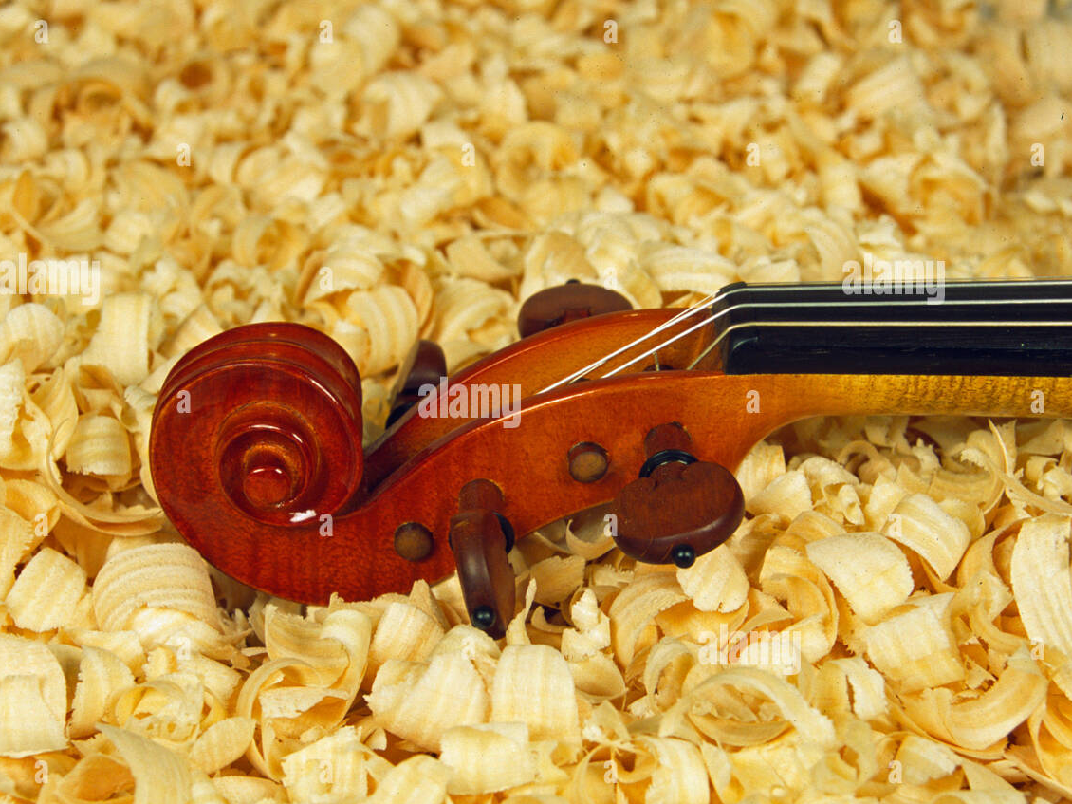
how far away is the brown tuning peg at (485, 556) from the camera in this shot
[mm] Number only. 348
